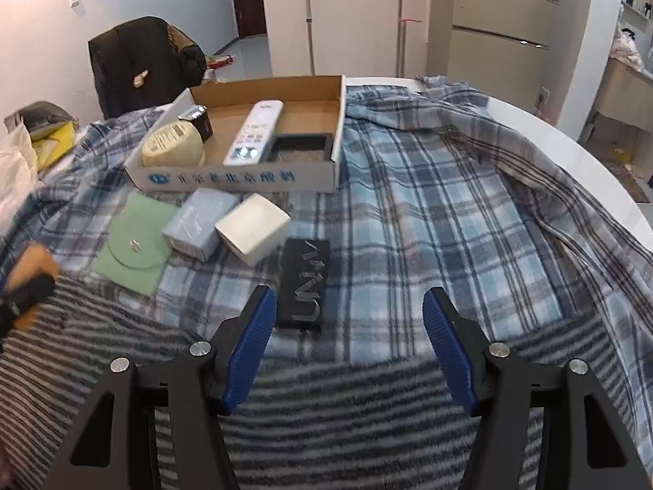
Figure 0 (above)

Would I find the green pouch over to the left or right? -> left
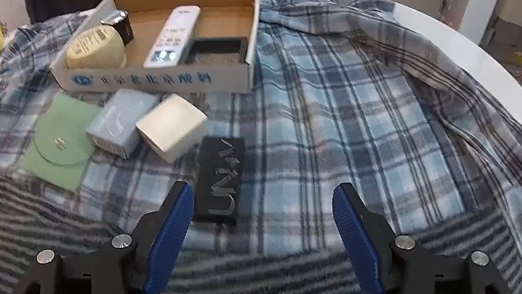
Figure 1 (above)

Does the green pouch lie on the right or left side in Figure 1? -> left
